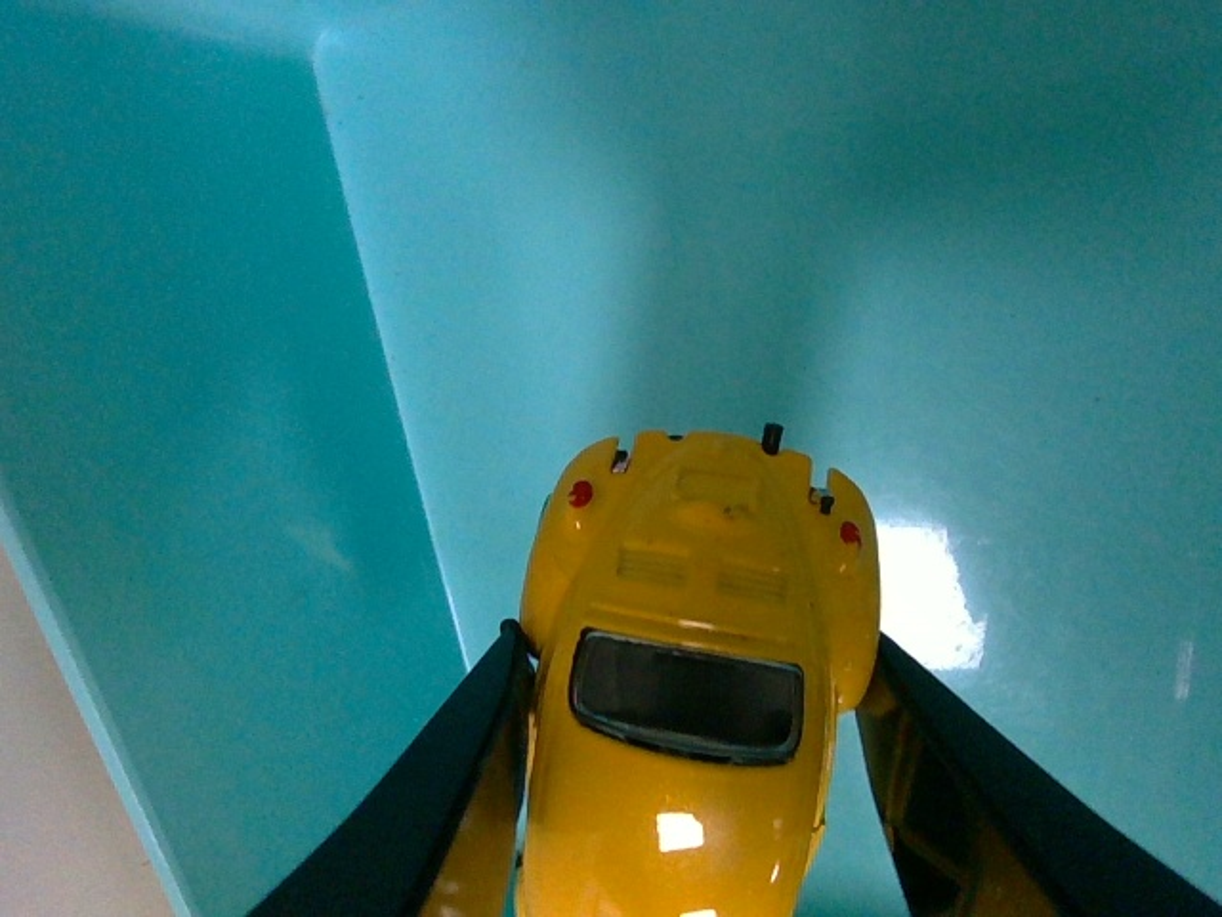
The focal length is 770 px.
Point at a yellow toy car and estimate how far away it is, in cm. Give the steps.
Location: (701, 593)
Endpoints: (538, 669), (868, 673)
Size in pixels = sqrt((868 - 538)^2 + (673 - 669)^2) = 330 px
Actual size ≈ 3.7 cm
Depth = focal length * actual size / size in pixels = 770 * 3.7 / 330 = 8.6 cm
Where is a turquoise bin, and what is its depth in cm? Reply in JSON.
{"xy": [346, 262], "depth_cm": 19.6}
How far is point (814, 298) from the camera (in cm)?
17.0
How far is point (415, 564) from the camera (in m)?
0.213
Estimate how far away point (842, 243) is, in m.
0.165
